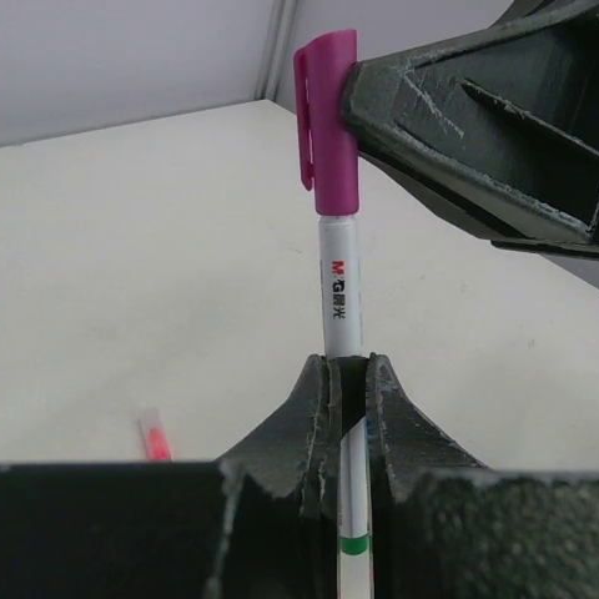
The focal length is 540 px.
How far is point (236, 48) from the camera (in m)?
0.763
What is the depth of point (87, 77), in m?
0.597
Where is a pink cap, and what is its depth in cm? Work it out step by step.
Location: (323, 61)
Edges: (325, 35), (328, 215)
Span in pixels = √((328 − 325)² + (215 − 35)²) = 180 px
True span ≈ 4.2 cm
Depth = focal length × true span ÷ span in pixels = 540 × 4.2 ÷ 180 = 12.6 cm
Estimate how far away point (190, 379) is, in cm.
39.3
